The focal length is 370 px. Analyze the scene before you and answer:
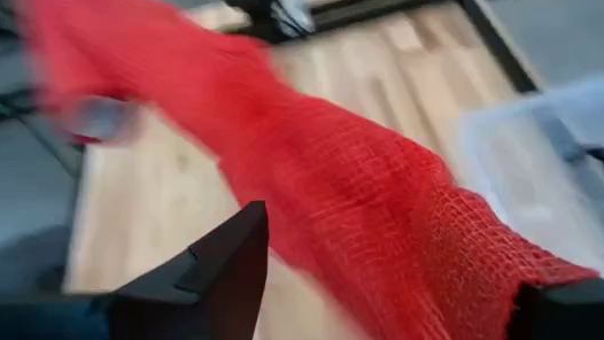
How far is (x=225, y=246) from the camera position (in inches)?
2.97

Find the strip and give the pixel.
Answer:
(403,239)

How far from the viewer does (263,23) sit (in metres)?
0.691

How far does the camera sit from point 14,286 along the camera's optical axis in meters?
0.640

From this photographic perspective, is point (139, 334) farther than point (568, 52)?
No

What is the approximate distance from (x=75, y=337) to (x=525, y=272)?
6.7 cm

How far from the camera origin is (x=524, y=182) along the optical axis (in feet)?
1.354

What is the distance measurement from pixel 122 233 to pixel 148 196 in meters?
0.067

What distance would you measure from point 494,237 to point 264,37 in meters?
0.693

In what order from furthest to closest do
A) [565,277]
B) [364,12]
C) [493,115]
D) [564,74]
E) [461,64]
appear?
[564,74] → [364,12] → [461,64] → [493,115] → [565,277]

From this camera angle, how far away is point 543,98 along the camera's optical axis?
0.365 meters

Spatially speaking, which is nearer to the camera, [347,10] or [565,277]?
[565,277]

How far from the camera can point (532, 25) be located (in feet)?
5.179

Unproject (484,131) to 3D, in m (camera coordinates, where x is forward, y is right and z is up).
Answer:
(0.365, 0.182, 0.038)

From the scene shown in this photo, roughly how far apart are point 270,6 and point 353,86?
0.203 meters

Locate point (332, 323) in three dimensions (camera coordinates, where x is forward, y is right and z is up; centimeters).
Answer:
(45.5, 3.7, -18.5)

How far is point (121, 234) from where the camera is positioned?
0.584m

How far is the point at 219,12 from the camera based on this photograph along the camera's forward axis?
0.806 m
